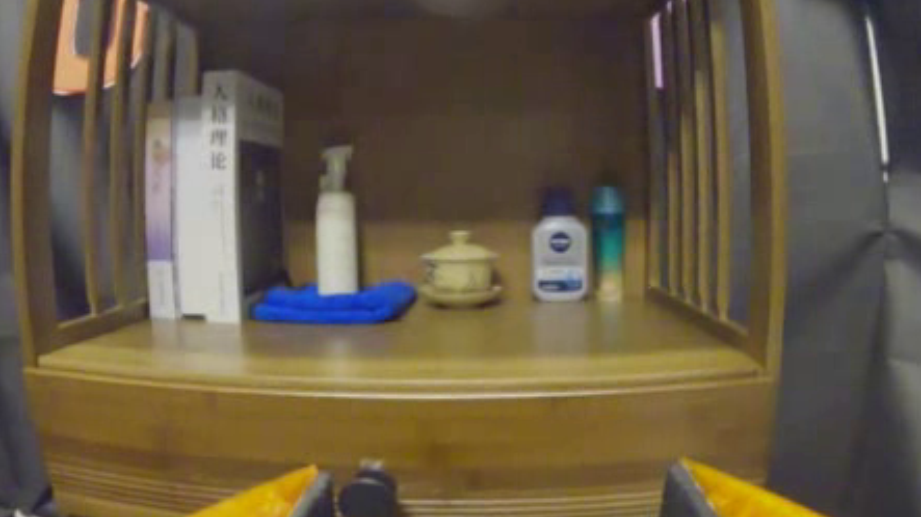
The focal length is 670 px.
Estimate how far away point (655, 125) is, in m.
0.726
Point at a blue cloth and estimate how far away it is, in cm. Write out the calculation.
Pixel: (294, 304)
Opposite edges: (258, 303), (408, 303)
Span in pixels = 408 - 258 = 150 px
Real span ≈ 14.8 cm
Depth = focal length · real span / span in pixels = 670 · 14.8 / 150 = 66.1 cm
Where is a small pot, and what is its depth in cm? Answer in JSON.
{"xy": [460, 262], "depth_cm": 68.4}
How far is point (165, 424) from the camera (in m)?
0.405
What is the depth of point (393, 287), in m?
0.719
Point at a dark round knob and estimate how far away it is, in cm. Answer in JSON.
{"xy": [369, 501], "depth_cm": 38.2}
